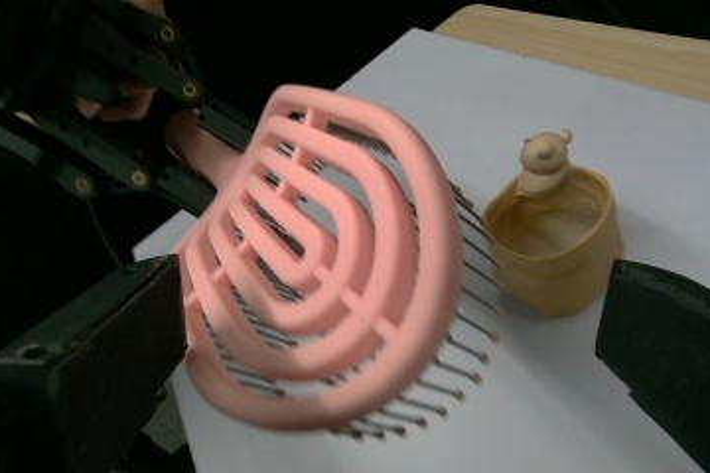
1. What's the physical length of the small yellow cup at (553, 241)?
11.8 cm.
2. Find the distance between the small yellow cup at (553, 241) and the camera.
30.4 cm.
